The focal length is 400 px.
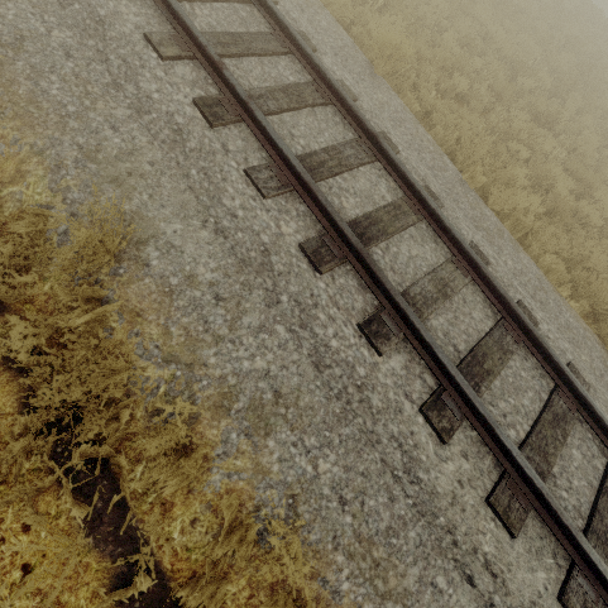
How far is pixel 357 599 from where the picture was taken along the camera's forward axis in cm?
312

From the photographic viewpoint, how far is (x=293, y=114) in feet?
16.4

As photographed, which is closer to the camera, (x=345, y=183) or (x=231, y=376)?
(x=231, y=376)

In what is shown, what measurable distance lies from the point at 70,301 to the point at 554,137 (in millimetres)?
11506

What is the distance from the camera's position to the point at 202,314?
11.6ft

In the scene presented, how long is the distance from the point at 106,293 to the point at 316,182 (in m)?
2.53

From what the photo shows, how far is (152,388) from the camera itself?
3.32 metres

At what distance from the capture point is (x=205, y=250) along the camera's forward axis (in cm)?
379

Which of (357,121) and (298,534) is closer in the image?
(298,534)

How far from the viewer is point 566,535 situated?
3.83 metres

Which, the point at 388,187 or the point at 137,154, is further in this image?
the point at 388,187

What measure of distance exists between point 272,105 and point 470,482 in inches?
181

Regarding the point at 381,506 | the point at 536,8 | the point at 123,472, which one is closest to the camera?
the point at 123,472

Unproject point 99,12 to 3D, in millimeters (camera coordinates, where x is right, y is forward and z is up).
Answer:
(-2234, 4358, 3193)

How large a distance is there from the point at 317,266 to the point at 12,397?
108 inches

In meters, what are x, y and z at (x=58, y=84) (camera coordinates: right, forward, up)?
(-2.37, 3.90, 2.13)

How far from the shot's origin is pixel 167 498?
10.6 ft

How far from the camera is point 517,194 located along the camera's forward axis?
712cm

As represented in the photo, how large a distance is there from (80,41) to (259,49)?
6.87 feet

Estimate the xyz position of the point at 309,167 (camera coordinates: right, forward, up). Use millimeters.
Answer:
(61, 4601, 1576)

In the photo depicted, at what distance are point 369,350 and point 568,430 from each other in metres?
2.62

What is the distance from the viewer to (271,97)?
15.9 feet

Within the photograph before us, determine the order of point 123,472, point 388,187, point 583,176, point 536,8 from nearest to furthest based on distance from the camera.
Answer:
1. point 123,472
2. point 388,187
3. point 583,176
4. point 536,8
